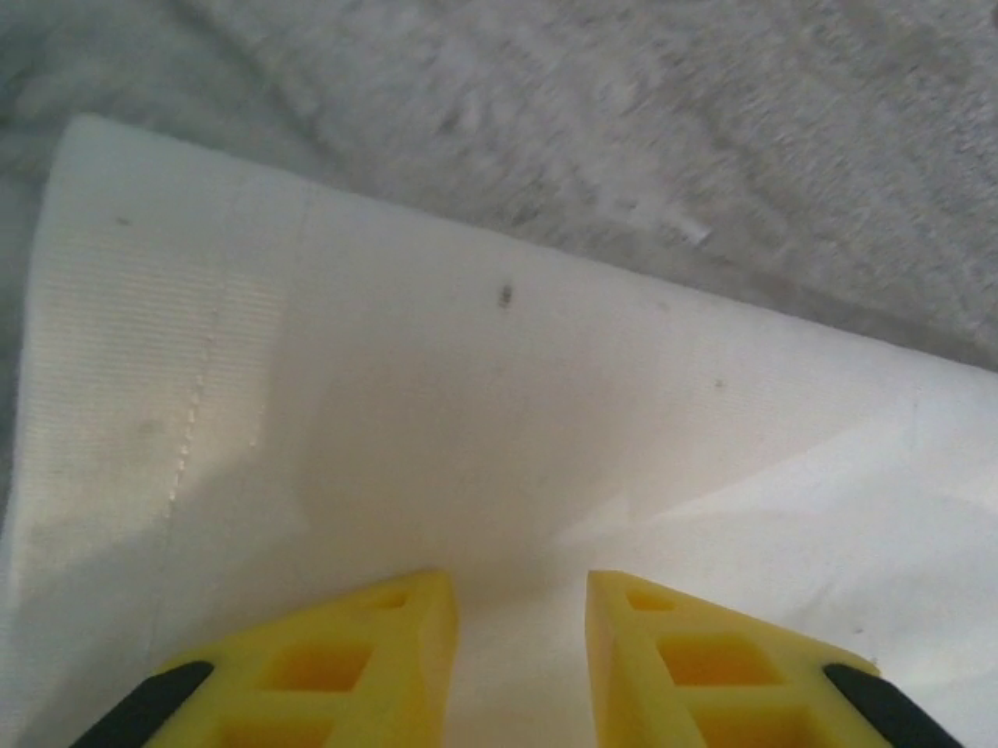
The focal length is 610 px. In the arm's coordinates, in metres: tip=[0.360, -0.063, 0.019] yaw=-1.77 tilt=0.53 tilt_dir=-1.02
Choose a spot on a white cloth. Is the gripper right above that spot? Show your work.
White cloth: at (300, 390)
Spot straight below the gripper: (508, 598)
Offset right in the image ≈ -0.030 m
Offset up in the image ≈ 0.034 m
Image right, in the arm's axes = (cos(yaw), sin(yaw)) = (cos(-1.77), sin(-1.77)) = (-0.198, -0.980)
Image up, in the arm's axes = (-sin(yaw), cos(yaw)) = (0.980, -0.198)
Move = offset right × image right + offset up × image up = -0.030 × (-0.198, -0.980) + 0.034 × (0.980, -0.198) = (0.039, 0.023) m
Target = tip + move = (0.360, -0.063) + (0.039, 0.023) = (0.399, -0.040) m
Length of the move = √(0.039² + 0.023²) = 0.045 m
Lined up (within 0.02 m)? 0.045 ≥ 0.02, so no
